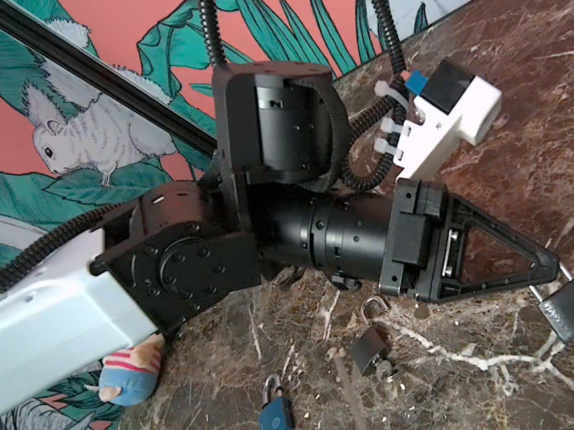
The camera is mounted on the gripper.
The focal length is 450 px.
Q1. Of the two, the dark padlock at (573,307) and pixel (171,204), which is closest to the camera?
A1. dark padlock at (573,307)

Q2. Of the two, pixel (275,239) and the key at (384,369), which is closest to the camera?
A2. pixel (275,239)

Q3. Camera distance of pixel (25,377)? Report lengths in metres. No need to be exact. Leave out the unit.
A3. 0.28

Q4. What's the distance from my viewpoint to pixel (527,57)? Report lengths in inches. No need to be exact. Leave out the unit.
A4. 15

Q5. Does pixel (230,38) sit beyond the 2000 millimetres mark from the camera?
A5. Nope.

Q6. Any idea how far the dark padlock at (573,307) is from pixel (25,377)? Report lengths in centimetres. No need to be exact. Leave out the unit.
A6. 32

